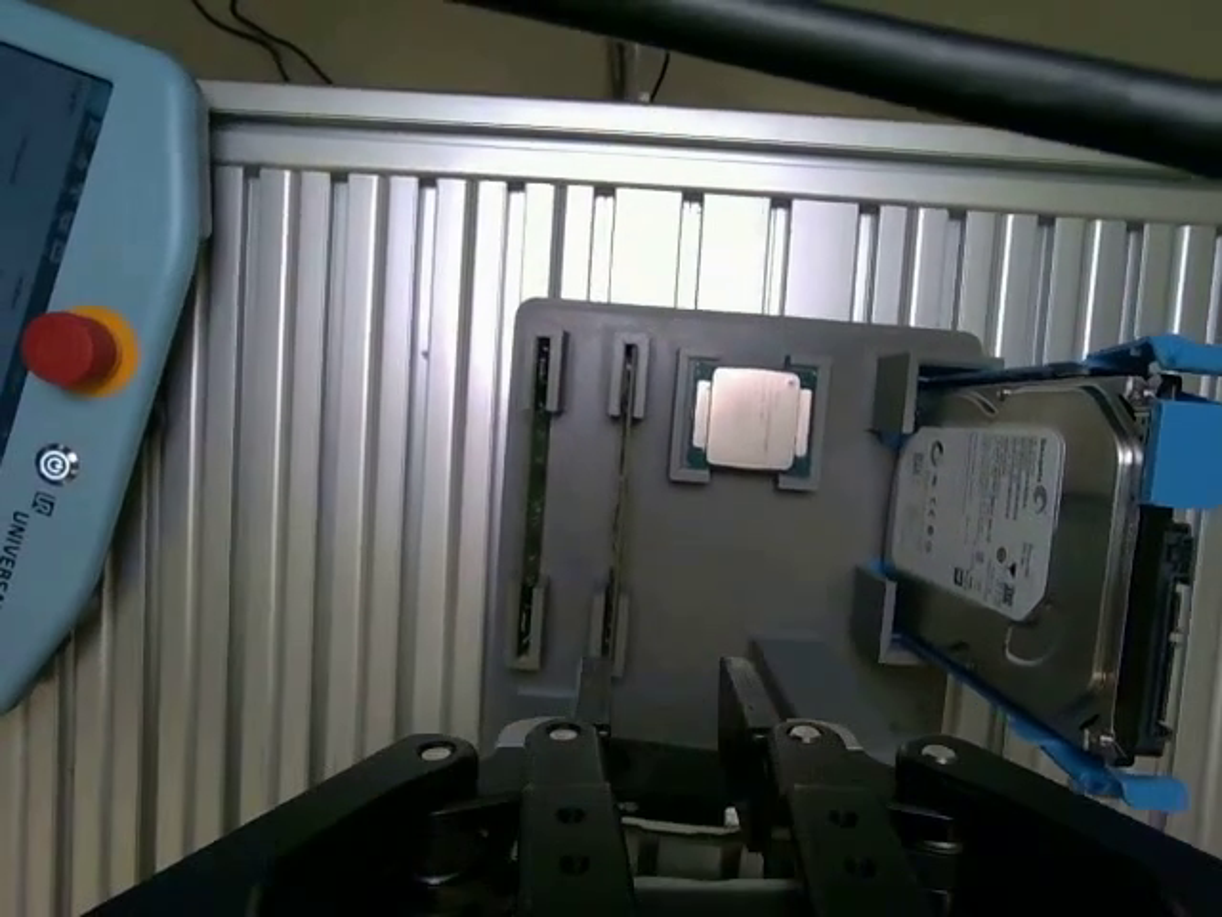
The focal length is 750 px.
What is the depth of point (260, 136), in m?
0.335
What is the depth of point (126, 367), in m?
0.303
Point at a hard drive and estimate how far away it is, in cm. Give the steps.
Location: (1037, 572)
Opposite edges: (1039, 379), (1039, 725)
Apparent span = 725 − 379 = 346 px
Real span ≈ 10.2 cm
Depth = focal length × real span / apparent span = 750 × 10.2 / 346 = 22.1 cm
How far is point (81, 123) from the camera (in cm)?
29.8
